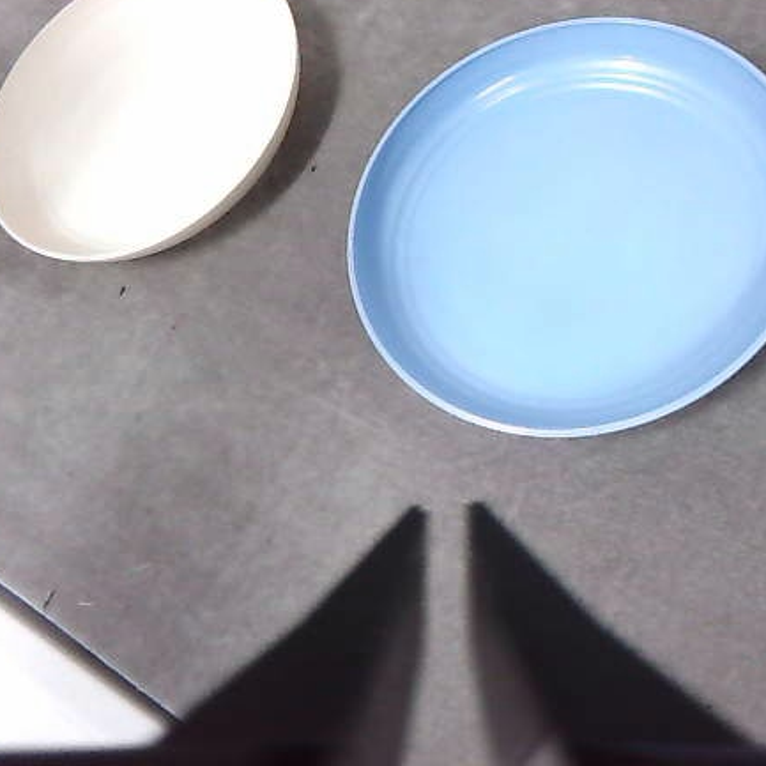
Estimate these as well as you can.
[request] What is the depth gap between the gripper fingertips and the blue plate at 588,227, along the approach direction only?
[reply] About 24.8 centimeters.
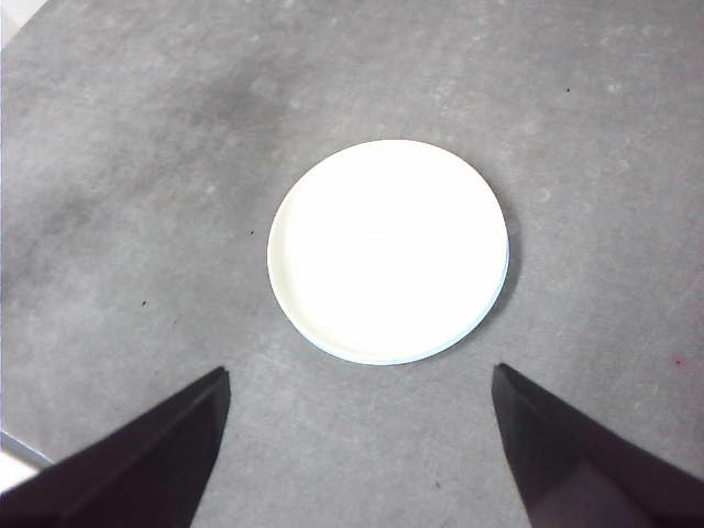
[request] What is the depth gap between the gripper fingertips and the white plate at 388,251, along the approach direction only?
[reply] About 31.0 centimeters.
